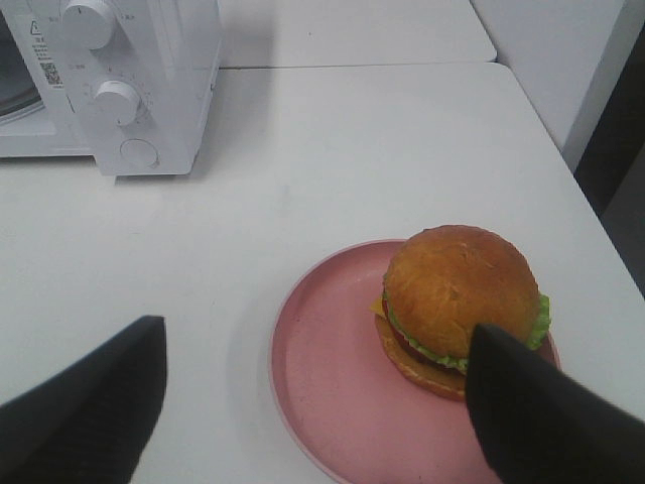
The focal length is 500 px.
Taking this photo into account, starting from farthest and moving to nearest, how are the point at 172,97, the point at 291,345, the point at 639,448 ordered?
the point at 172,97, the point at 291,345, the point at 639,448

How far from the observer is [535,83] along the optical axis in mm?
630

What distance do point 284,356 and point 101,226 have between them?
23.8cm

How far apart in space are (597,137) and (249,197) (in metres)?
0.378

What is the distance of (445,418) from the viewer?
0.355m

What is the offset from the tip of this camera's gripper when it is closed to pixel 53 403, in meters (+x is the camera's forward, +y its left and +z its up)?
(-0.045, 0.040, 0.004)

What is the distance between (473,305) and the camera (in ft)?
1.028

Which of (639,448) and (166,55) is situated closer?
(639,448)

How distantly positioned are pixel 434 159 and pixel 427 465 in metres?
0.326

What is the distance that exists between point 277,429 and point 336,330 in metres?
0.087

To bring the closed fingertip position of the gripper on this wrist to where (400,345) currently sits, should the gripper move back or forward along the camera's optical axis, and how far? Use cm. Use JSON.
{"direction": "forward", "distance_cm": 24.5}

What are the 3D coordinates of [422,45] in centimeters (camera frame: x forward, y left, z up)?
(73.6, -14.5, 25.8)

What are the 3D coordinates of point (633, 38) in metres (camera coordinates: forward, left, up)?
(0.470, -0.287, 0.170)

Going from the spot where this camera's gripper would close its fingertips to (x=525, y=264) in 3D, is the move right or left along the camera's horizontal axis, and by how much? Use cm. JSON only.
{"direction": "right", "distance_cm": 13.6}

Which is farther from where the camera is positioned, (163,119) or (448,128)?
(448,128)

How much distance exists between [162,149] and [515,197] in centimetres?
35.7

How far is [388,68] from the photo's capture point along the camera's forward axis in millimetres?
695

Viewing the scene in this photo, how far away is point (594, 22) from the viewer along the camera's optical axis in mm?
501

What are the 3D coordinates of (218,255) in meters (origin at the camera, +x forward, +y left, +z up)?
(0.466, 0.097, -0.030)

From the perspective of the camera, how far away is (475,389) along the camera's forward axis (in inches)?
4.67

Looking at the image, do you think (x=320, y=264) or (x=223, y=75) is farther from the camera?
(x=223, y=75)

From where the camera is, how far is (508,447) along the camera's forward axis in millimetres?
103

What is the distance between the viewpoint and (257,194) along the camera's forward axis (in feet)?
1.715

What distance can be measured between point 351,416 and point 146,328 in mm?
282

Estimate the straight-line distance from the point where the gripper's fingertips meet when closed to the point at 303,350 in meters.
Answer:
0.280

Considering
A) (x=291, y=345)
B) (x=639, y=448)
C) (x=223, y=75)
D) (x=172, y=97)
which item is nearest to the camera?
(x=639, y=448)

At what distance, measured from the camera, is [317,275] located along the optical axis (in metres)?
0.419
